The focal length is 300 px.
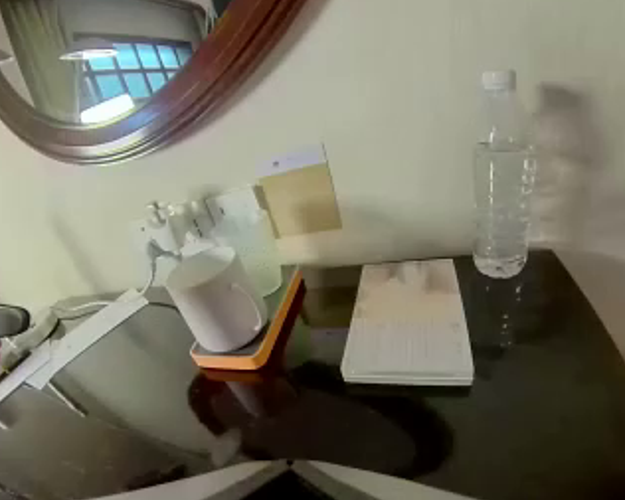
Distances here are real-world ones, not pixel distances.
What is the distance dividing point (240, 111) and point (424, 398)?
399 millimetres

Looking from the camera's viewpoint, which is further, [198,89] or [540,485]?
[198,89]

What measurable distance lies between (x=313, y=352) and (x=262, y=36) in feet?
1.184

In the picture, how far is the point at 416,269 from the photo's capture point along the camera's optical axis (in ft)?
1.177

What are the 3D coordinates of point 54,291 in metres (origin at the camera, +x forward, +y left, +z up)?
(0.708, 0.773, -0.093)

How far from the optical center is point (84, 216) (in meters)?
0.540

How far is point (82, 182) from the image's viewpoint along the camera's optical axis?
501 millimetres

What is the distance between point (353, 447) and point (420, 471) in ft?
0.177

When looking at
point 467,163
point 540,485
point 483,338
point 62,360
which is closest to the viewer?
point 540,485

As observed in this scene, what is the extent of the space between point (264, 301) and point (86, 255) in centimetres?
53.9

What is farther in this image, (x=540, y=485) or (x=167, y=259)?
(x=167, y=259)

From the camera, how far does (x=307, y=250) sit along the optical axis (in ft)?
1.515

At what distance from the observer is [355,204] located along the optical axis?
1.355ft

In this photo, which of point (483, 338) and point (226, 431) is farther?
point (483, 338)

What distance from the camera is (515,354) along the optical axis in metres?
0.231

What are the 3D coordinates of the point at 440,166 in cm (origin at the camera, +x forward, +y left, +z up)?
(36.3, -15.8, 10.7)

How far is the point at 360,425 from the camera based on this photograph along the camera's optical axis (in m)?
0.211

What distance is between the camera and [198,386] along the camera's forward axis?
0.290 metres

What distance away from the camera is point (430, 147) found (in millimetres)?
356

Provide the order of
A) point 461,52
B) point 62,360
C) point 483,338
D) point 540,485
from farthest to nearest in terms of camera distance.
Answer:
1. point 62,360
2. point 461,52
3. point 483,338
4. point 540,485

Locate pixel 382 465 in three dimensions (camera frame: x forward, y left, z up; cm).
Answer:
(17.8, -5.4, -15.3)

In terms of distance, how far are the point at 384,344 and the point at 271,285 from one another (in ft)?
0.584

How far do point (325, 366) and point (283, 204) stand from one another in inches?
9.72
